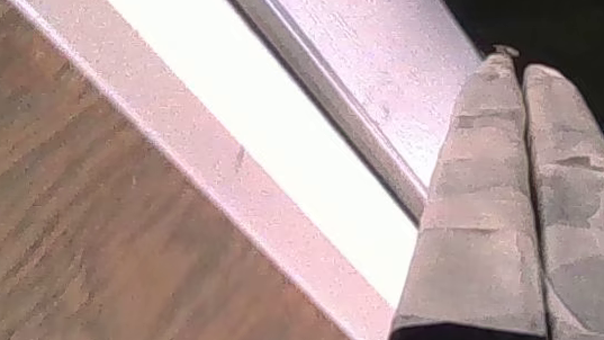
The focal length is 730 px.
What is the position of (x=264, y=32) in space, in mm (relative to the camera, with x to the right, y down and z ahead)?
(-9, -37, 200)

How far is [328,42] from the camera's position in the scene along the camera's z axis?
0.199 metres

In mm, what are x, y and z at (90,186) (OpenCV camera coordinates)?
(-64, 5, 247)

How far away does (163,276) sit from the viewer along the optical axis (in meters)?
0.264

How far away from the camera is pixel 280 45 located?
0.666 feet

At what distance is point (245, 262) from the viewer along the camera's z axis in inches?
10.78

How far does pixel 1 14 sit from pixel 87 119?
38mm

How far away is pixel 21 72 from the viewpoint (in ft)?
0.763

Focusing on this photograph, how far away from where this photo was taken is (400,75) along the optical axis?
20.7cm

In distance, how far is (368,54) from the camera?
202 millimetres

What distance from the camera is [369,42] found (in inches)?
7.84

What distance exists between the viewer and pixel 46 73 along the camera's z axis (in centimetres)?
23.5

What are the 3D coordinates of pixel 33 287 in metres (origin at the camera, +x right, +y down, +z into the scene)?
(-0.081, 0.036, 0.249)
